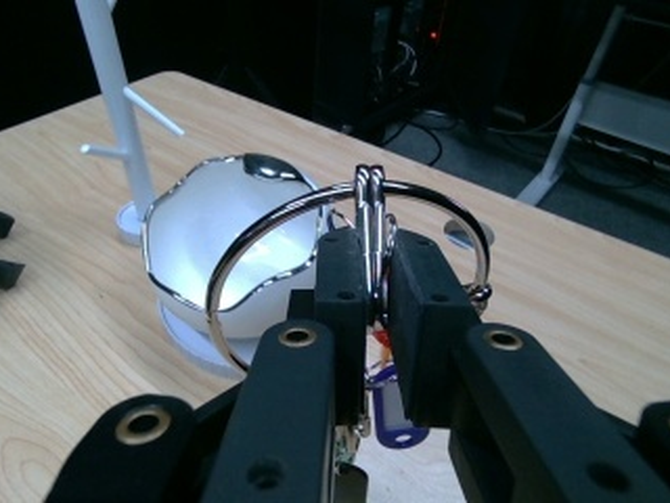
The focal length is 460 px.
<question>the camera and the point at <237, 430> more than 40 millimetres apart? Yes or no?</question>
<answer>Yes</answer>
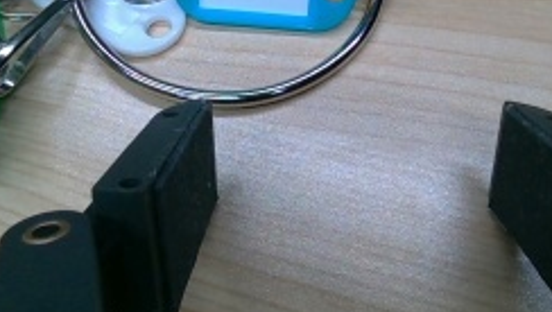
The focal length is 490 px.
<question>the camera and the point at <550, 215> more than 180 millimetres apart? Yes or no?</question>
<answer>No</answer>
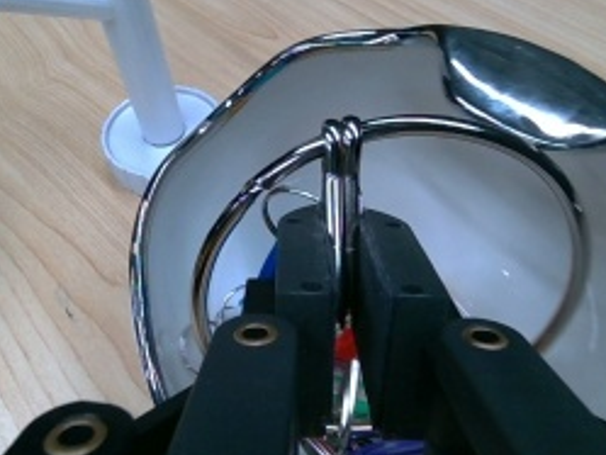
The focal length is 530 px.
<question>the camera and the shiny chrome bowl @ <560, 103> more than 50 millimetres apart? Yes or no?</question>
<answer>Yes</answer>
